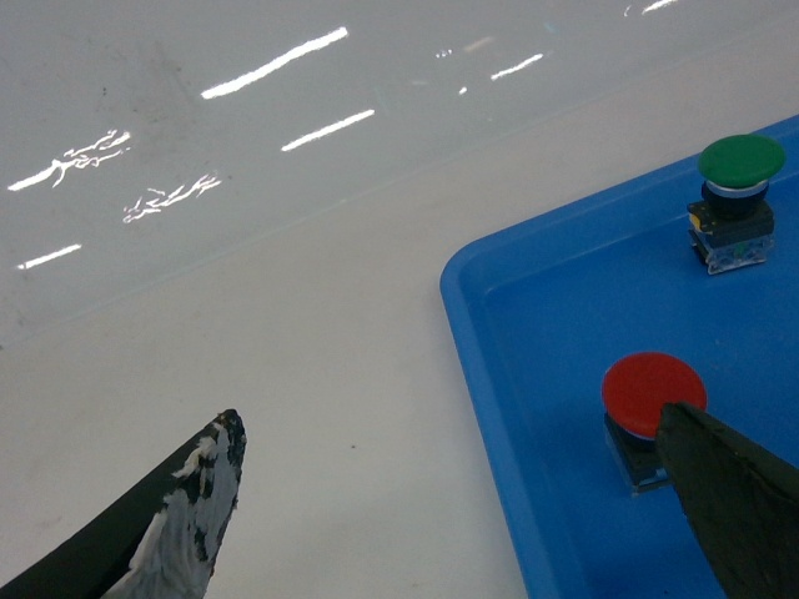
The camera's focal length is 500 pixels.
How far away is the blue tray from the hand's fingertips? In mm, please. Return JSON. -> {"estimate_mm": 262}
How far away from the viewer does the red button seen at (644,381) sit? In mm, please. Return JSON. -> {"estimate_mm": 200}
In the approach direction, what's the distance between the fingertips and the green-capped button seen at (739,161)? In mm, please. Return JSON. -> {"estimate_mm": 183}
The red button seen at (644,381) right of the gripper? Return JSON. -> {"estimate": true}
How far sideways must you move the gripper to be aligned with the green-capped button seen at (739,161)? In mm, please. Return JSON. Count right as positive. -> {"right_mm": 161}
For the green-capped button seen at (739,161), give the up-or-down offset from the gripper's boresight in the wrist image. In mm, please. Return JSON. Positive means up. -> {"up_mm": 8}
